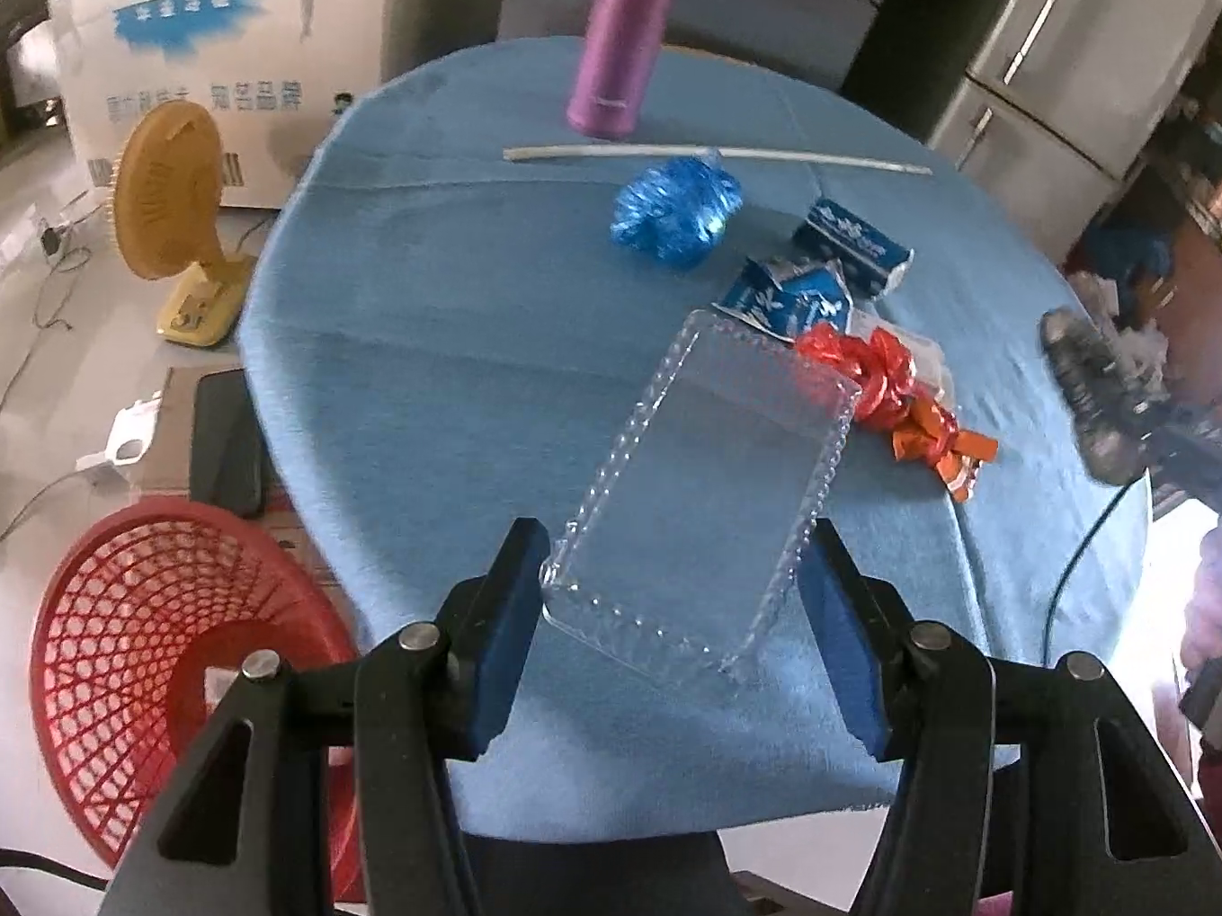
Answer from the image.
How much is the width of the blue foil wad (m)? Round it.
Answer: 0.06 m.
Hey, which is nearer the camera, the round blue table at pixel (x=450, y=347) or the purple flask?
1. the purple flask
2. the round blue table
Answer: 2
